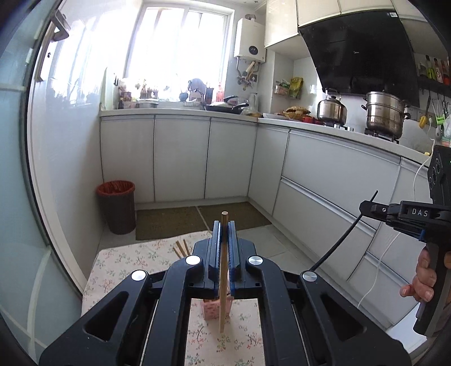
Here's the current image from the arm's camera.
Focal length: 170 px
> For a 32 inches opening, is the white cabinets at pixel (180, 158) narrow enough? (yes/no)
Yes
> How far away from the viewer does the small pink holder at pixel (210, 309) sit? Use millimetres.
Approximately 321 millimetres
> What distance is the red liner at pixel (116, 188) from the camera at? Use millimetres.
Approximately 1013 millimetres
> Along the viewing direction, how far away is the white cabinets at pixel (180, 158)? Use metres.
Approximately 1.208 metres
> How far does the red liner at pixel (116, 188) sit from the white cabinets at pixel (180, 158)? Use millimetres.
Approximately 512 millimetres
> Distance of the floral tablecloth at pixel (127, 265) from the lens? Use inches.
Approximately 18.2 inches
